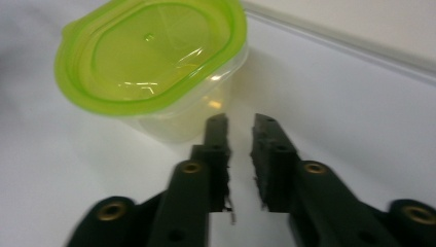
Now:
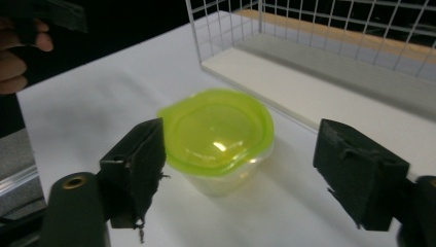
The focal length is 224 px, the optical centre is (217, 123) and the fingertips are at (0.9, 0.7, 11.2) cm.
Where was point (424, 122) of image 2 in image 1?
out of view
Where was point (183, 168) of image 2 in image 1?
[109, 108]
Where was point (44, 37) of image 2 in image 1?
out of view
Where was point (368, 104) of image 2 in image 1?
out of view
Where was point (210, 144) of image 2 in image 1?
[150, 64]
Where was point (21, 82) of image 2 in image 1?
out of view
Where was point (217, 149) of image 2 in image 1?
[162, 69]
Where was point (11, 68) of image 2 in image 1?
out of view
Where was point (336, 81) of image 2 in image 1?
out of view
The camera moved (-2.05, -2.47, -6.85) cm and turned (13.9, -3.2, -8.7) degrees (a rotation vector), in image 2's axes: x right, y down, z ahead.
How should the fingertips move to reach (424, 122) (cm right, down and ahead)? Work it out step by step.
In image 1: out of view, so can't triangulate
Depth ≈ 23.2 cm
Right of the camera ≈ 21.6 cm
Down from the camera ≈ 0.0 cm
From the fingertips = (right, down, depth) - fingertips = (21.6, 0.0, 23.2) - (0.9, 0.7, 11.2) = (20.7, -0.7, 12.0) cm
Would the fingertips close on that exact spot? no
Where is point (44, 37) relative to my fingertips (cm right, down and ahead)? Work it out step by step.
In image 1: out of view, so can't triangulate
Depth ≈ 23.2 cm
Right of the camera ≈ -18.1 cm
Down from the camera ≈ -9.0 cm
From the fingertips = (right, down, depth) - fingertips = (-18.1, -9.0, 23.2) - (0.9, 0.7, 11.2) = (-19.0, -9.7, 12.0) cm
Would the fingertips close on that exact spot? no
